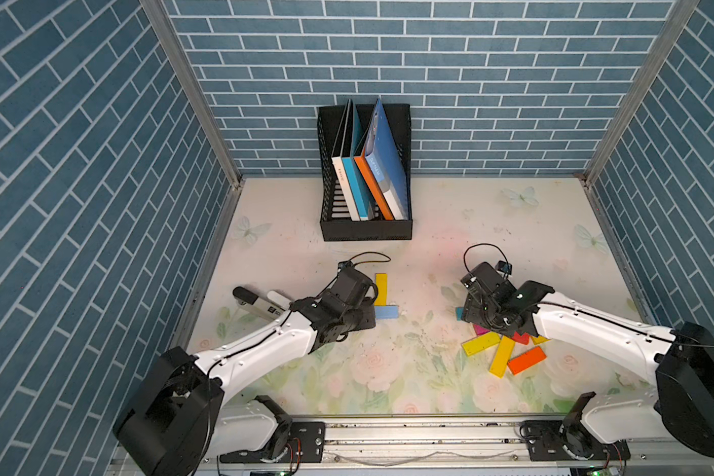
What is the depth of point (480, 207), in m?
1.165
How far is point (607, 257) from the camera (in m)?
1.052
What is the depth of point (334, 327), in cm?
62.9
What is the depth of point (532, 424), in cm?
77.2
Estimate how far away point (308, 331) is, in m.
0.578
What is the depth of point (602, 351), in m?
0.515
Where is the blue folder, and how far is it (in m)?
(388, 171), 0.965 m
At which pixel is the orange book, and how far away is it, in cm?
(387, 216), 101.3 cm
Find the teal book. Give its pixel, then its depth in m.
(357, 178), 0.898 m
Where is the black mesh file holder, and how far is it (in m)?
(366, 181), 0.920 m
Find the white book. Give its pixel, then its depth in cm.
(339, 165), 86.0 cm
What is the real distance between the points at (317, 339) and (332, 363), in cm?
29.1
